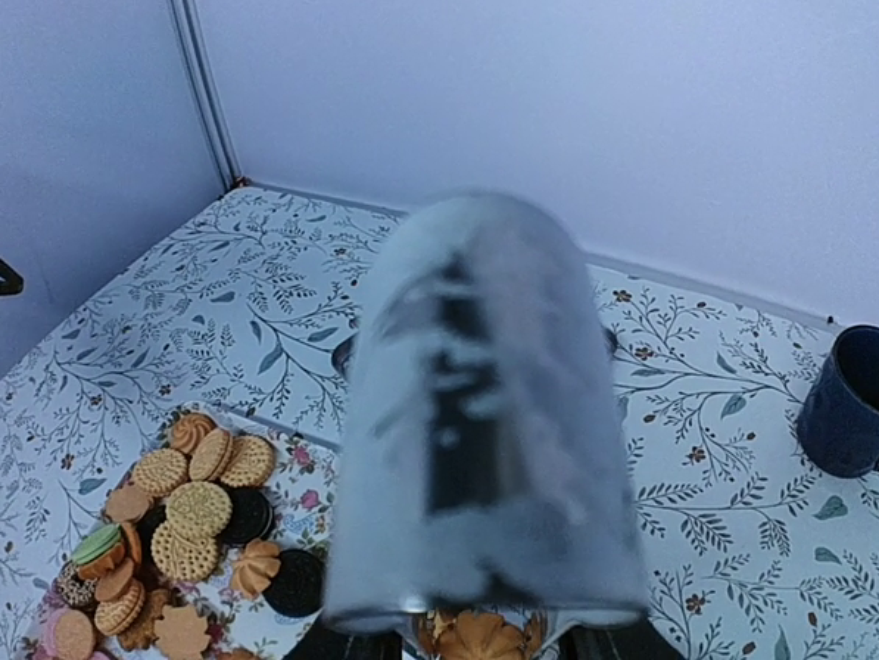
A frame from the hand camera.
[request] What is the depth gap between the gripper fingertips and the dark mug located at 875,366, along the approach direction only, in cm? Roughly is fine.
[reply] 19 centimeters
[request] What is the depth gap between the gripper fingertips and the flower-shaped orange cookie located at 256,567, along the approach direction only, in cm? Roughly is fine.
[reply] 11 centimeters
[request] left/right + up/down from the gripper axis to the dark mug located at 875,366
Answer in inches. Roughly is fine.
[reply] 12 inches right, 3 inches down
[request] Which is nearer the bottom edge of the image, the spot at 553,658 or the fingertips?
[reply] the spot at 553,658
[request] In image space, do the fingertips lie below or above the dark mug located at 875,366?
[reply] below
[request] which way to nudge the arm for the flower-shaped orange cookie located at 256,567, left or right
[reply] left
